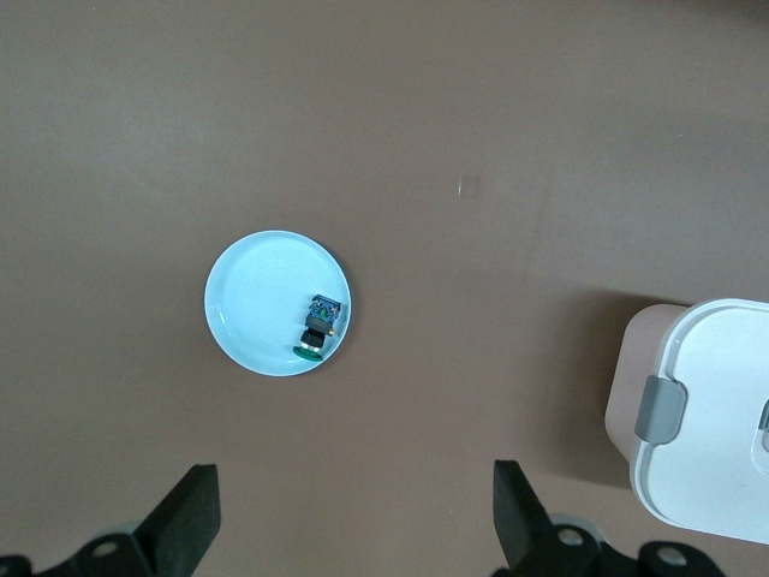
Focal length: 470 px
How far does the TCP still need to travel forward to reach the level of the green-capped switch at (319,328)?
About 41.1 centimetres
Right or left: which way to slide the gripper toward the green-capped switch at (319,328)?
Left
